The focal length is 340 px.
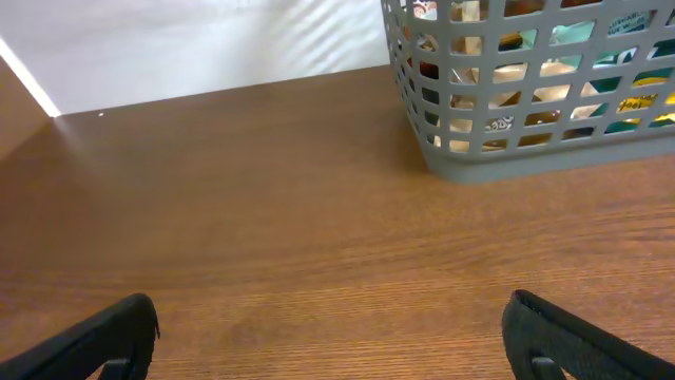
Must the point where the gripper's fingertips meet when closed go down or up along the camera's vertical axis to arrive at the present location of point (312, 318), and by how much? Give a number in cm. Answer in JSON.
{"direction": "down", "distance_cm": 6.2}

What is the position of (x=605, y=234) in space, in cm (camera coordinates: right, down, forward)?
(21.2, 3.5, 27.1)

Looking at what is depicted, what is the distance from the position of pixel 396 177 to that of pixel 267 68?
35.7cm

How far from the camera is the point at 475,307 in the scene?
24.4 centimetres

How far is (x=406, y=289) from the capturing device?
263 mm

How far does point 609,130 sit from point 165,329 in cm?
40.8

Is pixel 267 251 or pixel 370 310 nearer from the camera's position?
pixel 370 310

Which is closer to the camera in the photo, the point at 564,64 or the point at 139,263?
the point at 564,64

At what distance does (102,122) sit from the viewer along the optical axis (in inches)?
23.29

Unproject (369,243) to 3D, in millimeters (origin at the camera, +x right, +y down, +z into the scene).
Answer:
(25, 46, 302)

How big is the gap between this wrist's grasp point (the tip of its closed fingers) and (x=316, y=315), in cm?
17.4

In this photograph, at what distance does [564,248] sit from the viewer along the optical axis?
0.268m

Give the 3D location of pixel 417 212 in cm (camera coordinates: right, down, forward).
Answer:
(7.1, 2.0, 32.1)

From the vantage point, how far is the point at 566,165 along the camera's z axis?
0.325 meters

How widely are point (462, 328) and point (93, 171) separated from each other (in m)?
0.503

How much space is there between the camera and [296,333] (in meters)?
0.249

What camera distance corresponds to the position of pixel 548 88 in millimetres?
271

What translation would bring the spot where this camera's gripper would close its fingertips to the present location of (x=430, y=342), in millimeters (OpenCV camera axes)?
(62, 68, 135)

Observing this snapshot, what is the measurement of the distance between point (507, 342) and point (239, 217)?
0.296 metres

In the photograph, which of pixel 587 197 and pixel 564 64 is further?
pixel 587 197

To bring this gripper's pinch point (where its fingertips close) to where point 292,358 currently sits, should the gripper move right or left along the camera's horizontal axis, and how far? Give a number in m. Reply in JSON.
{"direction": "left", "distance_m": 0.032}

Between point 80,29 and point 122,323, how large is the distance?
0.669 metres

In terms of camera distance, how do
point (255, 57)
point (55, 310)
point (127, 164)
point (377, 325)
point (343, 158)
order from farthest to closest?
point (255, 57)
point (127, 164)
point (343, 158)
point (55, 310)
point (377, 325)

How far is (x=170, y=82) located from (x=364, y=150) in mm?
416

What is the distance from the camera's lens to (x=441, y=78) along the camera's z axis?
0.260m

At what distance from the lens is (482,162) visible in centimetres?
31.7

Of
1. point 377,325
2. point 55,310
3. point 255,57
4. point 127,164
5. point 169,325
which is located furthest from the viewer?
point 255,57
